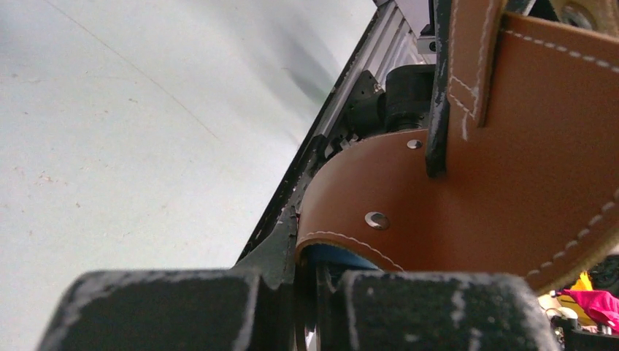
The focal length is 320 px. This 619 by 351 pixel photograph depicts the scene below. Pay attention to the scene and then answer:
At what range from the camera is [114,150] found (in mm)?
288

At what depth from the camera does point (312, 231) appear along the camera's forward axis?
0.324ft

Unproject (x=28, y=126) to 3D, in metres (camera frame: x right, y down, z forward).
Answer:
(-0.228, -0.040, 0.251)

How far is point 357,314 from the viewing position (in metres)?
0.032

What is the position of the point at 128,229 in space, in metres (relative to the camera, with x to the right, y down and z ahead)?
(-0.169, 0.050, 0.288)

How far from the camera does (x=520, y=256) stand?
0.075 m

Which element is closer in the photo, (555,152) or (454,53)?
(555,152)

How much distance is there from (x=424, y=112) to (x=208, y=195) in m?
0.273

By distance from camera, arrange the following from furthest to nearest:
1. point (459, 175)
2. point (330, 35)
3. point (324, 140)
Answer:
point (330, 35) → point (324, 140) → point (459, 175)

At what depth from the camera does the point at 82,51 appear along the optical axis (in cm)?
28.1

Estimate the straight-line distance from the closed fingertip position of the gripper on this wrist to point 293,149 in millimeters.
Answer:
285

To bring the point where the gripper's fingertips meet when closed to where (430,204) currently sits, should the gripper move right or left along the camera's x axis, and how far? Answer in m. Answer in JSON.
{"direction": "right", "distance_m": 0.039}

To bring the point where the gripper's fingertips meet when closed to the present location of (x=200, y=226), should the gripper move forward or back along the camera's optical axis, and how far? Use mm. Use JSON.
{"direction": "forward", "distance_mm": 183}

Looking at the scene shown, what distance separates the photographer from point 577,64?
0.066 m

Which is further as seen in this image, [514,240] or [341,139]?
[341,139]

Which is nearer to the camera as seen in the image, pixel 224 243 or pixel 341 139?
pixel 224 243

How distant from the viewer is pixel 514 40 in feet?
0.256

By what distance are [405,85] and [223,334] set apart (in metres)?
0.411

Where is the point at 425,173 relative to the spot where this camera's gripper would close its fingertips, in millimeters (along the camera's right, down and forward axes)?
(41, -20, -41)

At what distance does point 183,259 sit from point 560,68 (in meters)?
0.328

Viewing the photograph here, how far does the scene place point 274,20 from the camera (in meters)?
0.433

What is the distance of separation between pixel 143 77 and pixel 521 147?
33.4 centimetres

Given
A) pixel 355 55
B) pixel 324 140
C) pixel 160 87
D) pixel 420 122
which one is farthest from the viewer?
pixel 355 55

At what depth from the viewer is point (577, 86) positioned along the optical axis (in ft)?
0.216

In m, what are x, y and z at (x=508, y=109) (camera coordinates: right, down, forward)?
(0.051, -0.017, 0.081)

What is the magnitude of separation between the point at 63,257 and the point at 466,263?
11.92 inches

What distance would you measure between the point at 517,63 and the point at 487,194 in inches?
1.36
